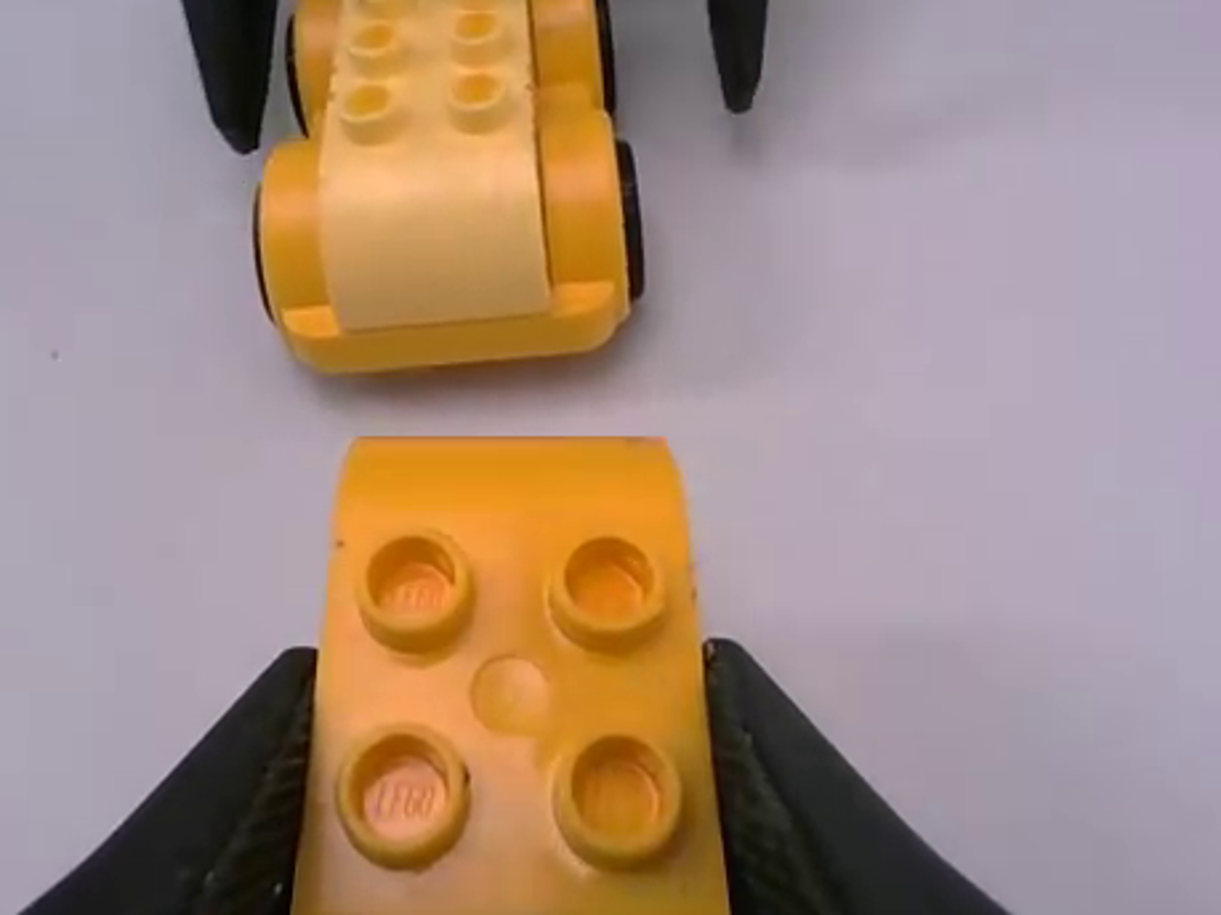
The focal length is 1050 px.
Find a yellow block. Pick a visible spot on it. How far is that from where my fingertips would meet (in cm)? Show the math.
Where the fingertips would meet: at (508, 703), depth: about 9.5 cm
Yellow block: at (512, 788), depth: about 7.9 cm
Ahead = object depth - fingertip depth = 7.9 - 9.5 = -1.6 cm
Right of the fingertips: about 0.0 cm
Down from the fingertips: about 0.1 cm
Distance = sqrt(ahead^2 + right^2 + down^2) = sqrt((-1.6)^2 + 0.0^2 + 0.1^2) = 1.6 cm
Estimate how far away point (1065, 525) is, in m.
0.145
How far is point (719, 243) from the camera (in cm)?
18.7
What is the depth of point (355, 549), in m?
0.090
